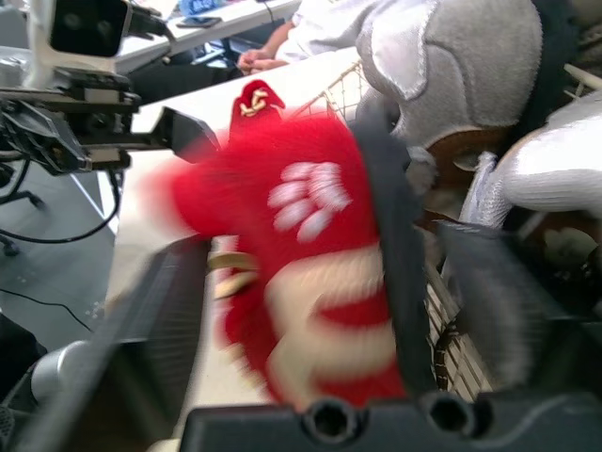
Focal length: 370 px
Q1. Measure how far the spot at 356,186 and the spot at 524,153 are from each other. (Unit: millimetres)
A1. 50 millimetres

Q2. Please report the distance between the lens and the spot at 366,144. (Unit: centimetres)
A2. 11 centimetres

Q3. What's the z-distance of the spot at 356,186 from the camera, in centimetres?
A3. 10 centimetres

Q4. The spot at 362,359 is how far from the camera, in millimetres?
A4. 100 millimetres

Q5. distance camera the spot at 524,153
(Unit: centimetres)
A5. 10 centimetres

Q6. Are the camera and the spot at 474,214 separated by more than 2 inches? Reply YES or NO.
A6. YES

